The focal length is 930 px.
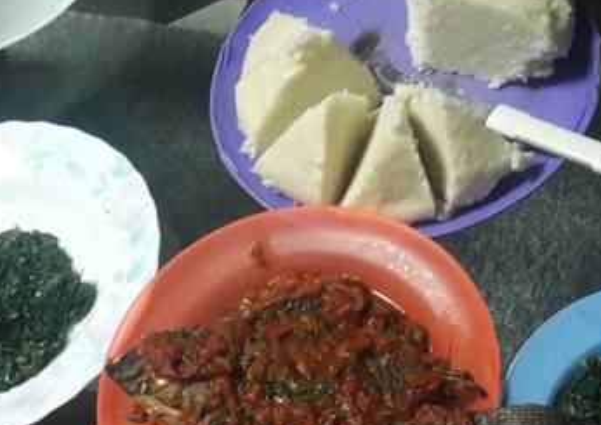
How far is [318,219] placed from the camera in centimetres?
83

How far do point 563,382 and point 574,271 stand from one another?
40cm

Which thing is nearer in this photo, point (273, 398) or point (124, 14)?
point (273, 398)

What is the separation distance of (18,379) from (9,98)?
0.45m

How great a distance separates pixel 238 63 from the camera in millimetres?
943

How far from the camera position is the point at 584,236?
3.92 feet

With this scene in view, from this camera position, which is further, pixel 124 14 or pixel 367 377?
pixel 124 14

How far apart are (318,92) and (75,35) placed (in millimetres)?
505

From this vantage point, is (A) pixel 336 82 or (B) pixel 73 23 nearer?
(A) pixel 336 82

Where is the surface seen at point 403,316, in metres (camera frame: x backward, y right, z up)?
(-0.80, 0.09, -0.09)

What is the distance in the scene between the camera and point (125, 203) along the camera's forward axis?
90cm

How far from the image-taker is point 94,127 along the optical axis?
1.13 metres

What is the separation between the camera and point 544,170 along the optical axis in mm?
816

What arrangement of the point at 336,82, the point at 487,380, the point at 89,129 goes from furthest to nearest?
the point at 89,129 > the point at 336,82 > the point at 487,380

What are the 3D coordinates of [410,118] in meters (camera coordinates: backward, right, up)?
(-0.84, 0.10, 0.08)

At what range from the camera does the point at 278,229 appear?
0.84 m

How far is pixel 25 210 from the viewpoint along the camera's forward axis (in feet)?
3.14

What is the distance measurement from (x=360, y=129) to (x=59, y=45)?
544 mm

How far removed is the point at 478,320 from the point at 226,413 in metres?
0.22

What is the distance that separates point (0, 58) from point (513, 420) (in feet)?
2.68

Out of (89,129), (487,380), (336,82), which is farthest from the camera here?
(89,129)

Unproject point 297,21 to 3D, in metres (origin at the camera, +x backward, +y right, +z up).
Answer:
(-0.90, 0.00, 0.18)

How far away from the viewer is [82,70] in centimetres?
121
